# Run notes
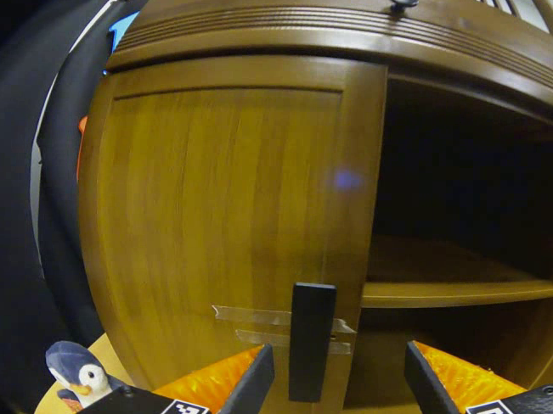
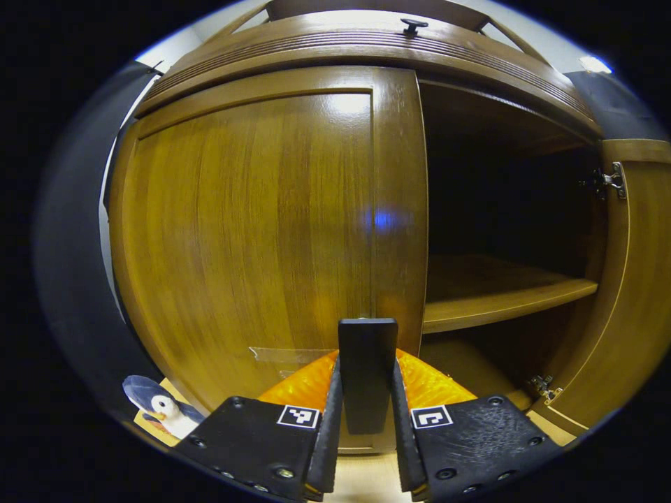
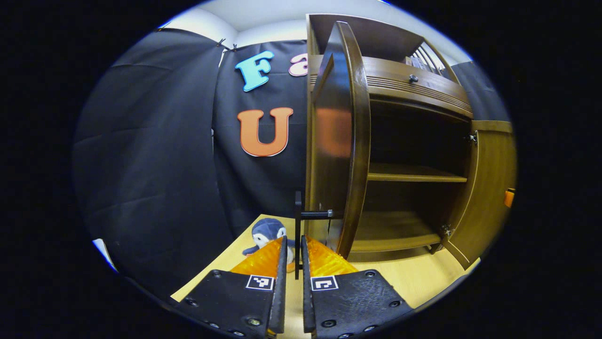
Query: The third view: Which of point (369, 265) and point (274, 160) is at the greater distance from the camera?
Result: Point (274, 160).
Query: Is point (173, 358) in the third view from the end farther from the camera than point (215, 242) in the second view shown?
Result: Yes.
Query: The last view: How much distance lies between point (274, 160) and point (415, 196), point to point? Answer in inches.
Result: About 30.2 inches.
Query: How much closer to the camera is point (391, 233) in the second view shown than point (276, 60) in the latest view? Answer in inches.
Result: 20.3 inches.
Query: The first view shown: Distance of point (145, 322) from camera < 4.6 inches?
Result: No.
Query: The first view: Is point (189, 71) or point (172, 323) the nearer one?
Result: Point (189, 71).
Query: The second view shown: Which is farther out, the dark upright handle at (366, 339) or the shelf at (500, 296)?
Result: The shelf.
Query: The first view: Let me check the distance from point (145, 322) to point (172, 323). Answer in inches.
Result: About 1.4 inches.
